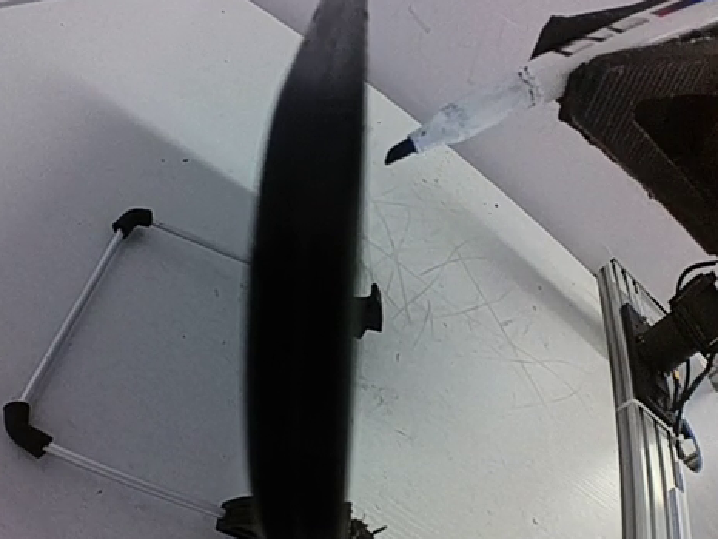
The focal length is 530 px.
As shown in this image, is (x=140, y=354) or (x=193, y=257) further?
(x=193, y=257)

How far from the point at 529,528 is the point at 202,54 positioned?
0.51 m

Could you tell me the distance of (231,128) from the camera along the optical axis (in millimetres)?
428

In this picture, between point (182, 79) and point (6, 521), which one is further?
point (182, 79)

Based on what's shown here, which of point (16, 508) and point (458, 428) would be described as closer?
point (16, 508)

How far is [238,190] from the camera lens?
37.6cm

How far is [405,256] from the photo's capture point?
1.460ft

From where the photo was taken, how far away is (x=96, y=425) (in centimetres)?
20.4

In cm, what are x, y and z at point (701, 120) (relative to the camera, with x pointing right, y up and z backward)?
(9.6, 4.1, -12.1)

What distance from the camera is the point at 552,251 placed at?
2.212 feet

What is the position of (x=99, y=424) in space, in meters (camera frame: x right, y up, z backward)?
(-0.114, -0.069, -0.205)

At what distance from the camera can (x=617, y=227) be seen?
0.72m

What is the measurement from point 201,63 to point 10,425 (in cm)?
40.7

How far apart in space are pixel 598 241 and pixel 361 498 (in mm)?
621

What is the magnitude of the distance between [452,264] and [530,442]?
7.10 inches

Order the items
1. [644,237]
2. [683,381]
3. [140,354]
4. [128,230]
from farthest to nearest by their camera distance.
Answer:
[644,237]
[683,381]
[128,230]
[140,354]

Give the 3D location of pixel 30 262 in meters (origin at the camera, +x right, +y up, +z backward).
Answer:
(-0.169, 0.004, -0.234)

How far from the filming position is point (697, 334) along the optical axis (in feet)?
1.70

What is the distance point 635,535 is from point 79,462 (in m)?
0.42

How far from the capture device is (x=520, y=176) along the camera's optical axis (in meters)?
0.73

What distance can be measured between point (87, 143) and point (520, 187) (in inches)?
23.43

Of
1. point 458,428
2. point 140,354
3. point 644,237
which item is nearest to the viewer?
point 140,354

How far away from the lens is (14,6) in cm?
37.2
